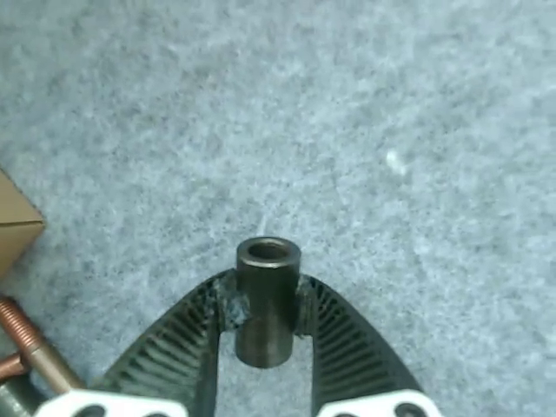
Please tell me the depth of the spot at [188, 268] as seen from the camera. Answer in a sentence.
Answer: The spot at [188, 268] sits about 0.155 m away.
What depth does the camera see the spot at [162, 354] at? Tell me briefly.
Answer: About 0.087 m from the camera.
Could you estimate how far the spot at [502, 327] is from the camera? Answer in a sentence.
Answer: It's about 0.131 m away.
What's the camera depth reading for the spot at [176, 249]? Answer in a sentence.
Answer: Its depth is about 0.156 m.
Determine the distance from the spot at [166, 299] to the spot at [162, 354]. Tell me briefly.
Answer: approx 0.074 m
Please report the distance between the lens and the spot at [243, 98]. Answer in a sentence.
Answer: It's roughly 0.146 m from the lens.
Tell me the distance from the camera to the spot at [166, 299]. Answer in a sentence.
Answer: It's about 0.158 m away.
